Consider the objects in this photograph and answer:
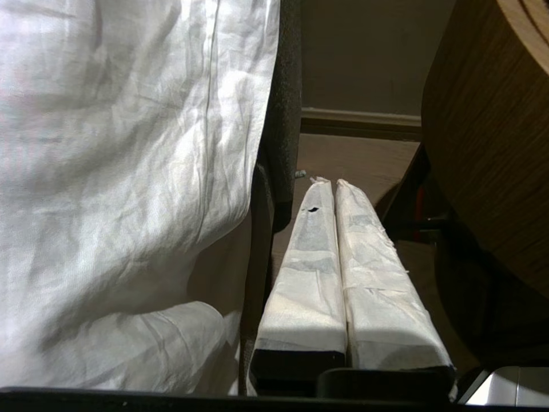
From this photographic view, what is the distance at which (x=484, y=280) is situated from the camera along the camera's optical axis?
0.711m

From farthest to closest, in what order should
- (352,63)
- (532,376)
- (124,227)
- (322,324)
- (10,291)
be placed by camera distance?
1. (352,63)
2. (532,376)
3. (124,227)
4. (10,291)
5. (322,324)

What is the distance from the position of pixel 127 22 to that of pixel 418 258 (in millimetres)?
700

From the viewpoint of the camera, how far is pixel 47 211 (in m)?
0.142

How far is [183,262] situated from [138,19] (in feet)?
0.399

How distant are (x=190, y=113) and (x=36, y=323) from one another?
12.3 cm

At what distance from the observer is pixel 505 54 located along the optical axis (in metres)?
0.214

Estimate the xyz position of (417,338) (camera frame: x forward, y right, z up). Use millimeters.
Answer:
(73, 29, -27)

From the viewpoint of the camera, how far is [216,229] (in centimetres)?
21.3

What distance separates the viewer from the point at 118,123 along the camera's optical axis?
0.169 m

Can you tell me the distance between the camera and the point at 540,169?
0.217 m

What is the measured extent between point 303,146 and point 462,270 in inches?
17.54

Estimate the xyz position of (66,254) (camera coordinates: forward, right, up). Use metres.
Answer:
(0.143, -0.077, -0.018)

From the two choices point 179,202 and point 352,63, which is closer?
point 179,202

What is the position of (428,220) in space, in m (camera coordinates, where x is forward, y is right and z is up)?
(0.740, 0.314, -0.028)

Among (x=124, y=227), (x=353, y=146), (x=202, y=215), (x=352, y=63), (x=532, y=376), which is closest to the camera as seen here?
(x=124, y=227)

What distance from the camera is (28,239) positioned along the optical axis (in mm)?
135

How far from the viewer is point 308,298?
0.278 ft

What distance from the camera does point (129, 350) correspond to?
16.3 centimetres

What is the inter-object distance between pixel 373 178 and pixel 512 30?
25.91 inches

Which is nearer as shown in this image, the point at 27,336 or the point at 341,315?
the point at 341,315

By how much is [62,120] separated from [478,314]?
76.2cm

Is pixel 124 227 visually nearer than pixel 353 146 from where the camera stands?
Yes
